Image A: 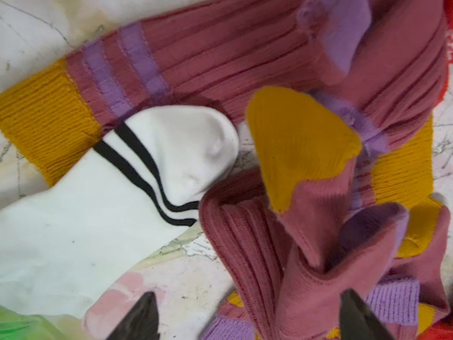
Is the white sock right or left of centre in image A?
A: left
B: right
A
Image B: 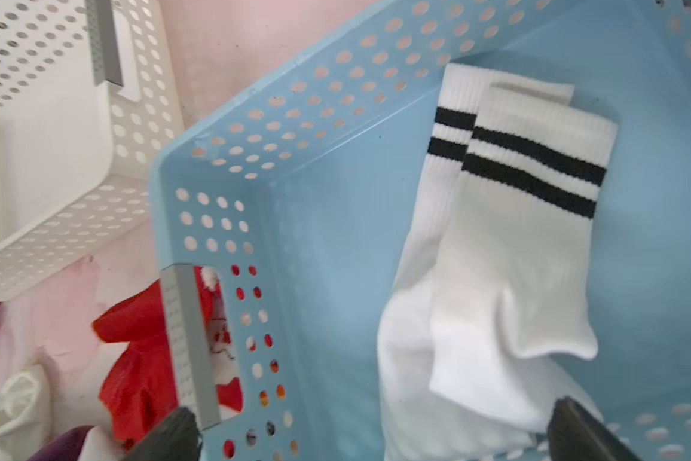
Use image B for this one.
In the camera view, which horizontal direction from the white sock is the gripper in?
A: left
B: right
A
